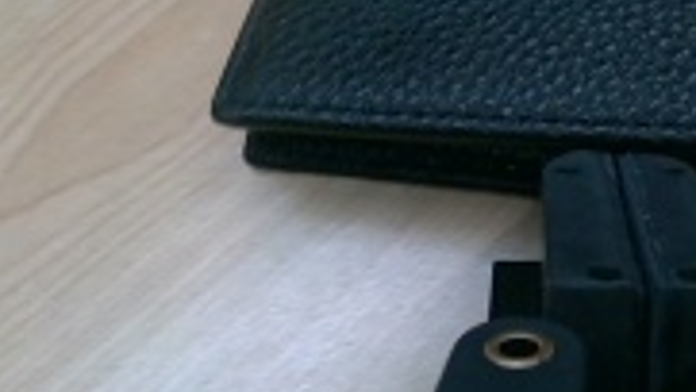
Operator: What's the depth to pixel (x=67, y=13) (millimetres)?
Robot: roughly 158 millimetres
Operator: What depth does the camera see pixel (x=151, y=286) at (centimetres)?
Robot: roughly 12.9 centimetres
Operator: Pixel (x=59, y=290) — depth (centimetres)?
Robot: roughly 13.4 centimetres
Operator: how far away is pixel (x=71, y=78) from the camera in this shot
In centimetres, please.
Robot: roughly 15.1 centimetres
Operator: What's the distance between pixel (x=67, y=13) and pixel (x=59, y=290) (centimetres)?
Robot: roughly 5.2 centimetres
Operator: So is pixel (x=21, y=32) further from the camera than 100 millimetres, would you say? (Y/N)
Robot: Y
